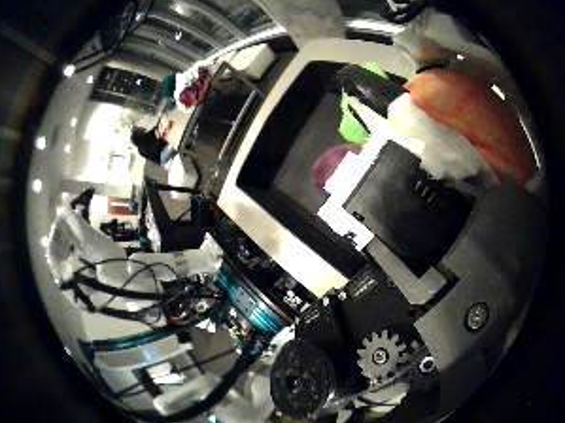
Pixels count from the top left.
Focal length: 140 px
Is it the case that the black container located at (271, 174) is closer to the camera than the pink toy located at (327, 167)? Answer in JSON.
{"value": false}

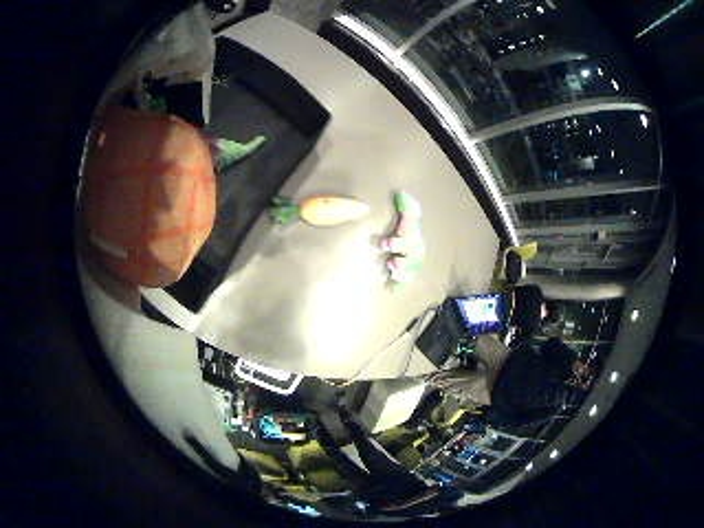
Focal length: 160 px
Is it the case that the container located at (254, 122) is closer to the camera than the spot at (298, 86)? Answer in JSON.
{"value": false}

